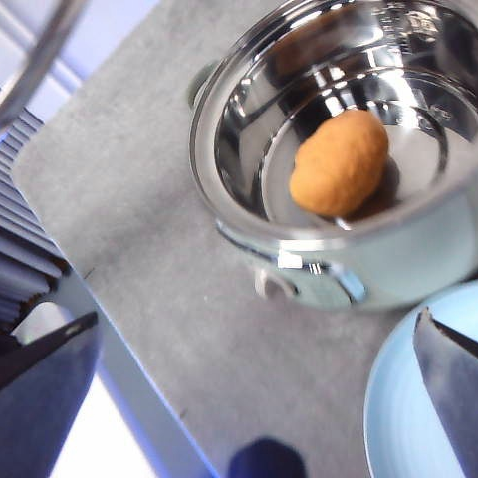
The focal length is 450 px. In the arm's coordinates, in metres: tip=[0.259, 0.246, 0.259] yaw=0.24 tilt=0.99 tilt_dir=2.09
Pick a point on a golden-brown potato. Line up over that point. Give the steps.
Golden-brown potato: at (340, 162)
Where the gripper would land: (384, 440)
Offset right in the picture ≈ 0.009 m (measured parallel to the ground, though from here the point appears left of the landing spot)
Offset up in the picture ≈ 0.171 m
Picture right, in the arm's axes = (cos(yaw), sin(yaw)) = (cos(0.24), sin(0.24)) = (0.971, 0.238)
Picture up, in the arm's axes = (-sin(yaw), cos(yaw)) = (-0.238, 0.971)
Move = offset right × picture right + offset up × picture up = 0.009 × (0.971, 0.238) + 0.171 × (-0.238, 0.971) = (-0.032, 0.168) m
Target = tip + move = (0.259, 0.246) + (-0.032, 0.168) = (0.227, 0.414) m
Distance to move = √((-0.032)² + 0.168²) = 0.171 m
Lined up before moving (within 0.02 m)? 0.171 ≥ 0.02, so no
